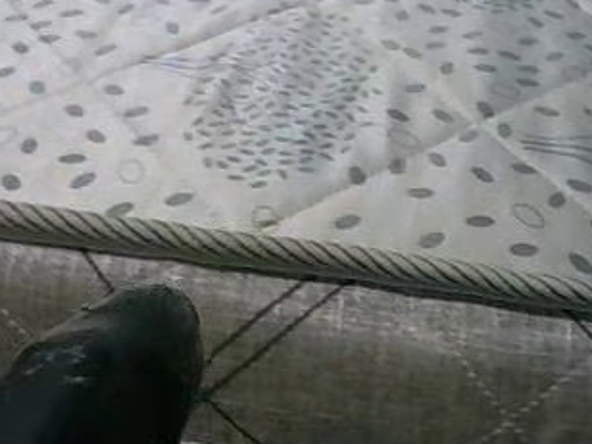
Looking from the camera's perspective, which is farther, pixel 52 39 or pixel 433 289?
pixel 52 39

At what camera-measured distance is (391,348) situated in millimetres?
226

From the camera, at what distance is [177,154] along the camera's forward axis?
0.27 m

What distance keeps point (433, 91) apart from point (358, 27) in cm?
5.1

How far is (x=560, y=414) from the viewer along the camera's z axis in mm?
221

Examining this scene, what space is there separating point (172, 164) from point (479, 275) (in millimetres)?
107

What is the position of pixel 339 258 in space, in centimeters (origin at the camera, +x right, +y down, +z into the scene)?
(1.3, 1.1, 23.3)

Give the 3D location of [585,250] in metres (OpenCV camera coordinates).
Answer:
(0.090, 0.009, 0.234)

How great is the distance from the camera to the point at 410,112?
11.13 inches

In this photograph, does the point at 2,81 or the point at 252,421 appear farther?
the point at 2,81

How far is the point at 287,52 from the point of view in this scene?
0.31m

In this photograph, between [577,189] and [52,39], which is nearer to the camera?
[577,189]

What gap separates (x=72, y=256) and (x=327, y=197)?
7.9cm

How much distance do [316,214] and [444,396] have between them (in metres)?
0.07

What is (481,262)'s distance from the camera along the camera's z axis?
0.23m

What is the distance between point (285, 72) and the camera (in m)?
0.30

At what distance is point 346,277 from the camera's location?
0.23 meters

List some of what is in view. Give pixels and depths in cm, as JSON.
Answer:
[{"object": "mattress", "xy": [416, 377], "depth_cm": 22.5}]
